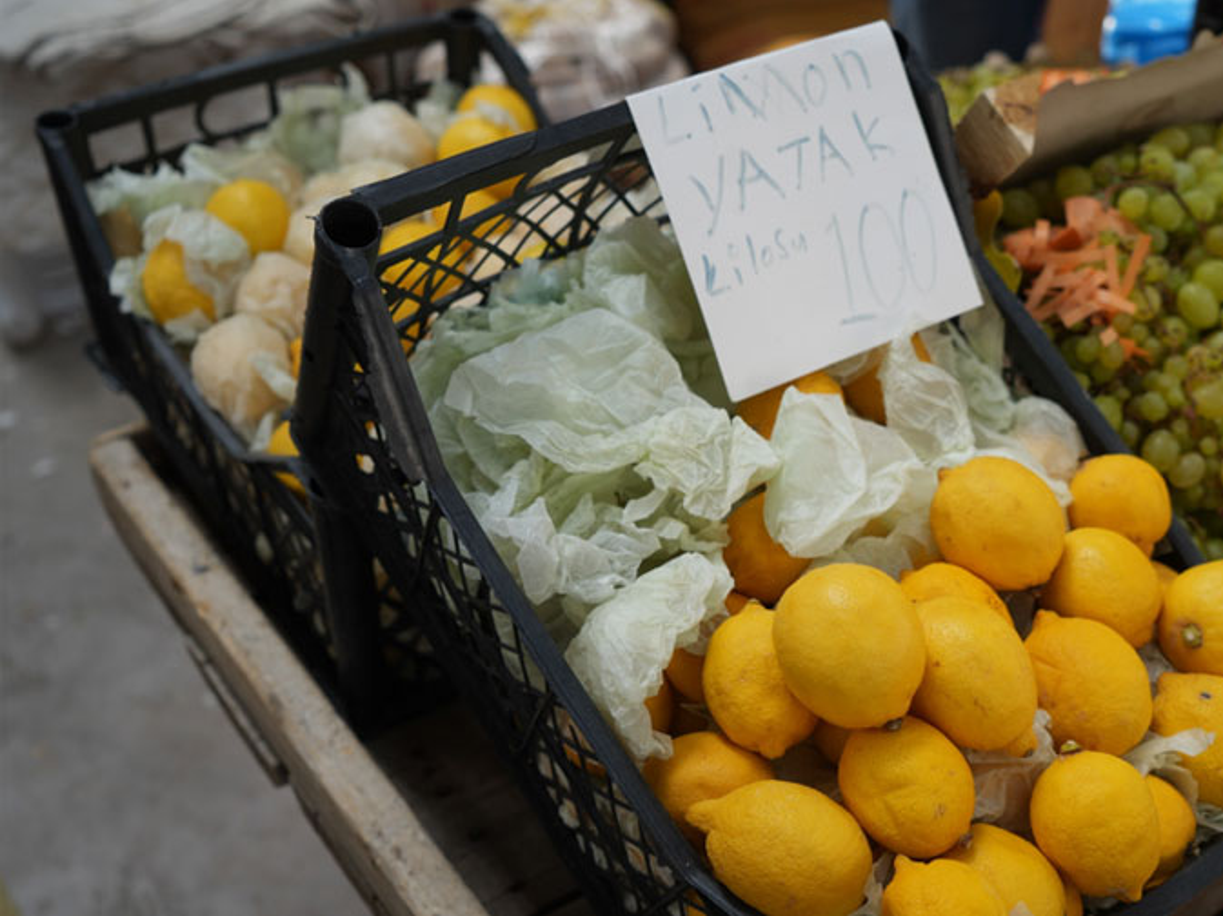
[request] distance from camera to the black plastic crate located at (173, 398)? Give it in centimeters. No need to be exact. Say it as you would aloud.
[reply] Ninety-two centimetres.
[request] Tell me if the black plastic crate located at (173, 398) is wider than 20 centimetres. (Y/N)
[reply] Y.
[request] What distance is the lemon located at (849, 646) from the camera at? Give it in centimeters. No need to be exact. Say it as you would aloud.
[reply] Sixty-four centimetres.
